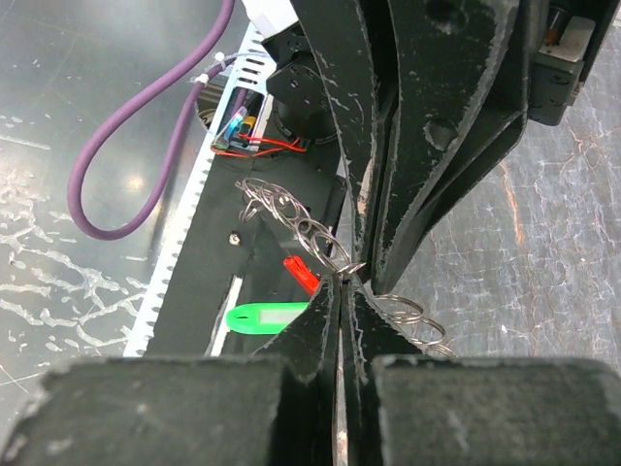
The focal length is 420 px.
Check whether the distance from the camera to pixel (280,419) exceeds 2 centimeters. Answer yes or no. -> Yes.
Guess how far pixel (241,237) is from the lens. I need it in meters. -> 0.348 meters.
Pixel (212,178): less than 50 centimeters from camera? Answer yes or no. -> Yes.
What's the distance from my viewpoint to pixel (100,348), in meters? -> 0.322 meters.
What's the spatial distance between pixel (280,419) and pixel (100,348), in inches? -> 13.0 inches.
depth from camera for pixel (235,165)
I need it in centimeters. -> 36.5 centimeters.
